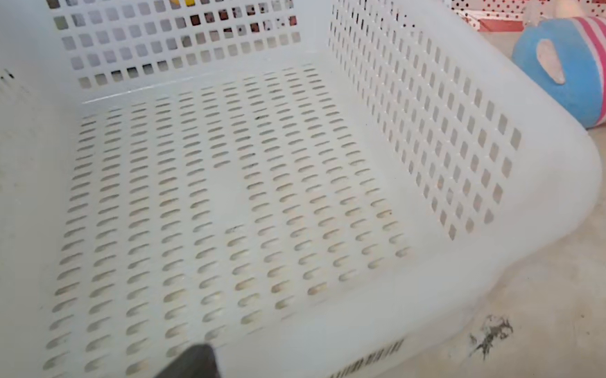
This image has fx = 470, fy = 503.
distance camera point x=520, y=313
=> Approximately 22.3 centimeters.
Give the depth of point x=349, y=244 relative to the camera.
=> Point x=349, y=244 sits about 27.1 centimeters away.
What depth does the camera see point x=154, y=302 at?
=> 27.4 centimeters or so.
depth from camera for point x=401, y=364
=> 22.1 centimeters, roughly.
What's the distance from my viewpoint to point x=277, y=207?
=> 30.4 centimeters, roughly.
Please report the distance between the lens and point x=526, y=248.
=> Roughly 12.9 centimeters.
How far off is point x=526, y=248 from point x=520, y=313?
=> Around 11.1 centimeters, point to point.
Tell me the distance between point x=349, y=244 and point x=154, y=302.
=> Roughly 9.9 centimeters.
